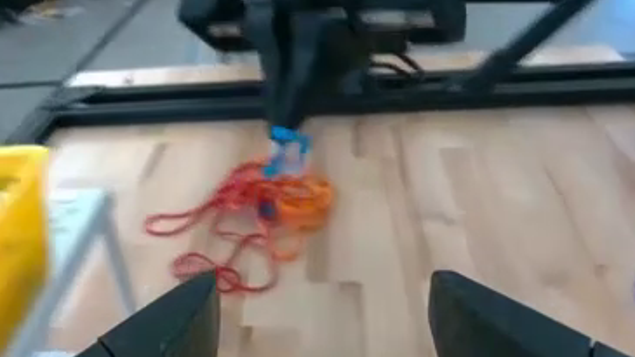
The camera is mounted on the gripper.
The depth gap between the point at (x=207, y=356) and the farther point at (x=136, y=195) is 45 cm.
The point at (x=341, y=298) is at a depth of 42 cm.
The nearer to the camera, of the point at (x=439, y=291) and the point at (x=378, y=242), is the point at (x=439, y=291).
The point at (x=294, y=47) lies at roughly 35 cm from the camera.
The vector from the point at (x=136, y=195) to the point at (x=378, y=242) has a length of 24 cm.
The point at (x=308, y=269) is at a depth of 45 cm.
